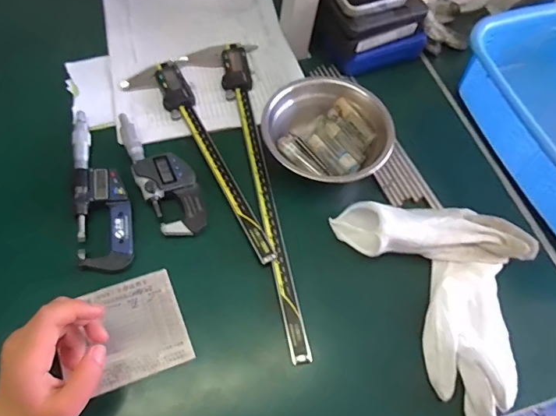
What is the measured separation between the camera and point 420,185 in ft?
1.55

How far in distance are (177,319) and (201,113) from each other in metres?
0.23

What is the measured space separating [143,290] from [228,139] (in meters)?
0.19

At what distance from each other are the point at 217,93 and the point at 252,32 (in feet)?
0.36

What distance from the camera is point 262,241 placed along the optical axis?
0.42m

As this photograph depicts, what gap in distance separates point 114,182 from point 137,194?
0.03 metres

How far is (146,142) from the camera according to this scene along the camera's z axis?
46.4cm

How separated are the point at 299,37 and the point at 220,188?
0.20 meters

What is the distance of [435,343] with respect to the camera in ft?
1.26

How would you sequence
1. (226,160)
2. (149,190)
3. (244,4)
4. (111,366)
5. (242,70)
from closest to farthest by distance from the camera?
1. (111,366)
2. (149,190)
3. (226,160)
4. (242,70)
5. (244,4)

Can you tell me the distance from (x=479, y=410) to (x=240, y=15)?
513 millimetres

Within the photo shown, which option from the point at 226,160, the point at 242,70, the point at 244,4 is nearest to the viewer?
the point at 226,160

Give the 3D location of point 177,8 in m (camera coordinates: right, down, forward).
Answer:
(-0.134, -0.256, 0.575)

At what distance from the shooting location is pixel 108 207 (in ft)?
1.36

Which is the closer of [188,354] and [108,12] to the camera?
[188,354]

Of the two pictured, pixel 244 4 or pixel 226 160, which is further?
pixel 244 4

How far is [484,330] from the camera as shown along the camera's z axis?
1.293ft

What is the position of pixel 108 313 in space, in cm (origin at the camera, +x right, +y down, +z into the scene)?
(-15.3, 9.5, 36.7)

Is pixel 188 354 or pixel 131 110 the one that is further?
pixel 131 110

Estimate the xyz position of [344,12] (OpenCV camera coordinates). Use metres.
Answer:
(0.066, -0.205, 0.492)

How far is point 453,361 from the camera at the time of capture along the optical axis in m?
0.38

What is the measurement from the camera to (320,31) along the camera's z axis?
0.54 meters

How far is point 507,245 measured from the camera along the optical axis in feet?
1.38
